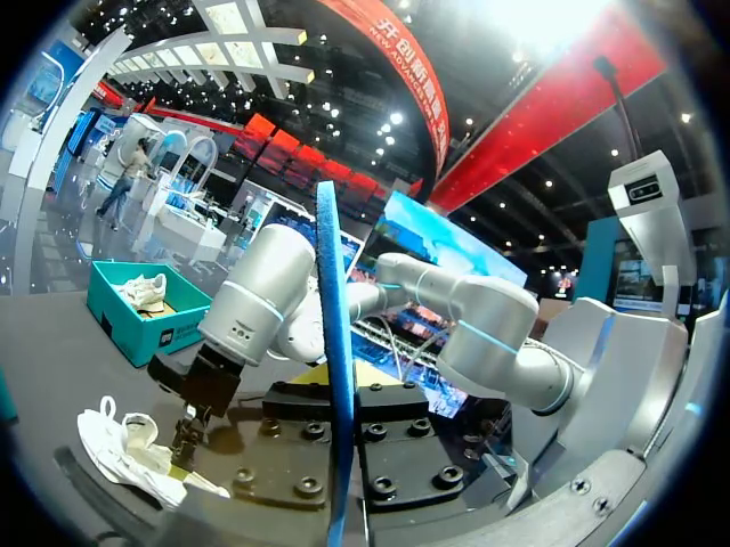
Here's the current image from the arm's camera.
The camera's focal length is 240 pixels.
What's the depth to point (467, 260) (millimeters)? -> 2305 mm
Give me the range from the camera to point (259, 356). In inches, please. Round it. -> 11 in
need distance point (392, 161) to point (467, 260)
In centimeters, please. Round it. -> 458 cm
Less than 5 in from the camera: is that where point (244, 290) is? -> No
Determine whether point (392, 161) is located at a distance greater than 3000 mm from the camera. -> Yes
